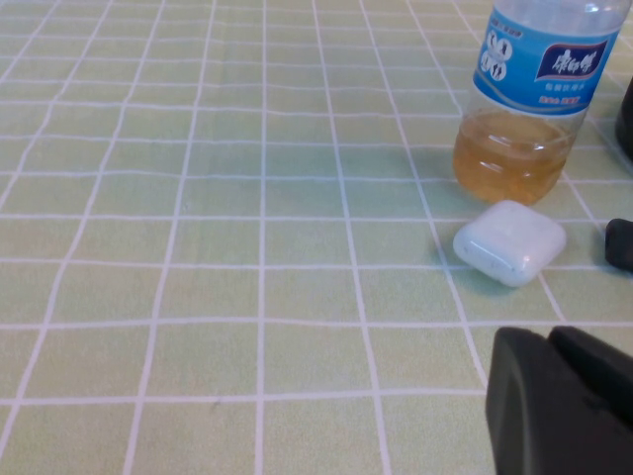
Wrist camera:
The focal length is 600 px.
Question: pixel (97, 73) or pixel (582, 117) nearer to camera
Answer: Pixel (582, 117) is in front.

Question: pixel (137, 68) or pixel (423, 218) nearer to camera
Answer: Pixel (423, 218) is in front.

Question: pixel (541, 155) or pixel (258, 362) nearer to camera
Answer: Pixel (258, 362) is in front.

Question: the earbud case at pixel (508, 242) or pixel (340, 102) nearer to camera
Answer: The earbud case at pixel (508, 242) is in front.

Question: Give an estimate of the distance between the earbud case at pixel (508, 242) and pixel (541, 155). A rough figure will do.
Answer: Looks like 6 cm.

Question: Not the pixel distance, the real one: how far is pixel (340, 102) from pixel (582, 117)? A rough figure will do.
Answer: Roughly 17 cm in a straight line.

